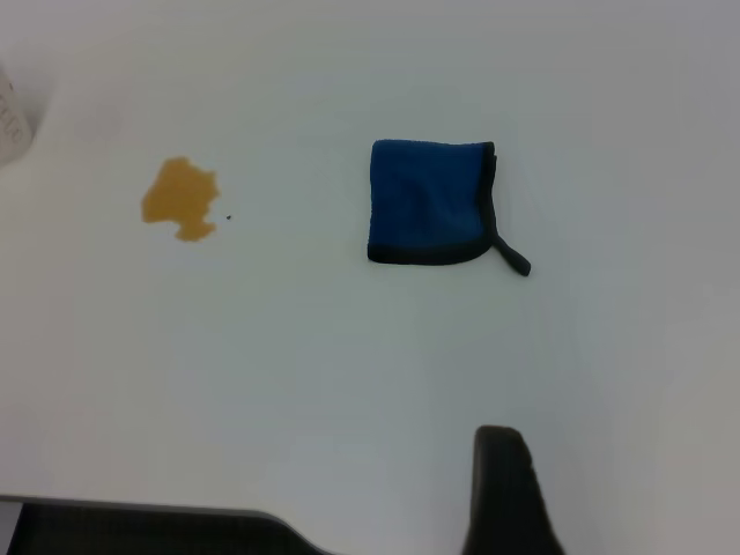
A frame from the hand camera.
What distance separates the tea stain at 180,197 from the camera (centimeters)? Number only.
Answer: 60.6
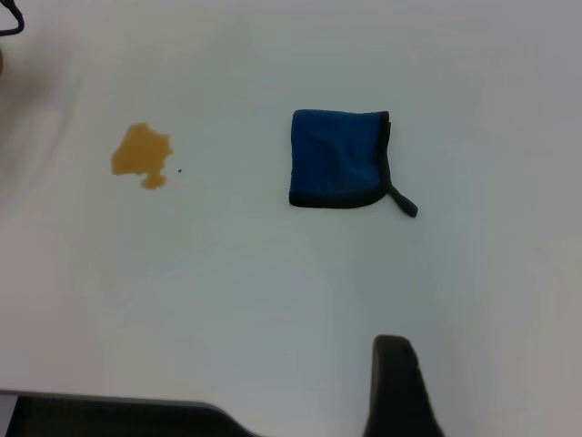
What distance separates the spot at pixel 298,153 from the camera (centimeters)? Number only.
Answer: 59.1
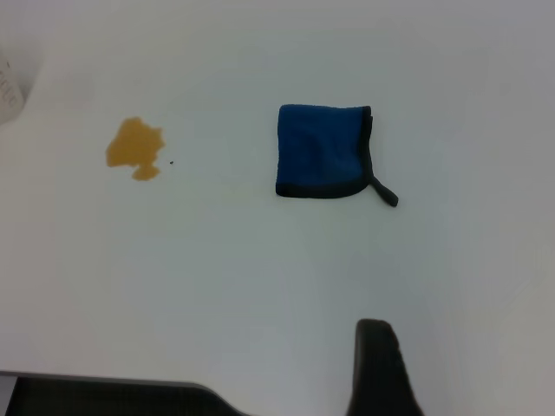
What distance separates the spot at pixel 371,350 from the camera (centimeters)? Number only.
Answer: 10.7
